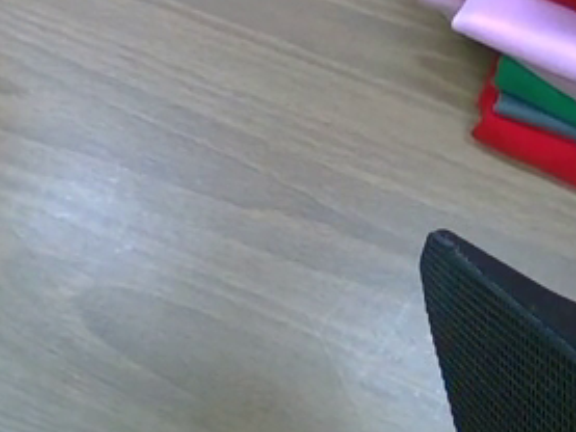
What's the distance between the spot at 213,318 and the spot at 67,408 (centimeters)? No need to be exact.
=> 6 cm
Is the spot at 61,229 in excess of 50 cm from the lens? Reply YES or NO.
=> NO
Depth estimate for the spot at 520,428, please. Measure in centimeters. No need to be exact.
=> 11 cm
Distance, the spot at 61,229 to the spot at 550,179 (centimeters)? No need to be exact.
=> 19 cm
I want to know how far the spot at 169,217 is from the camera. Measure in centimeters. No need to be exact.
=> 32 cm
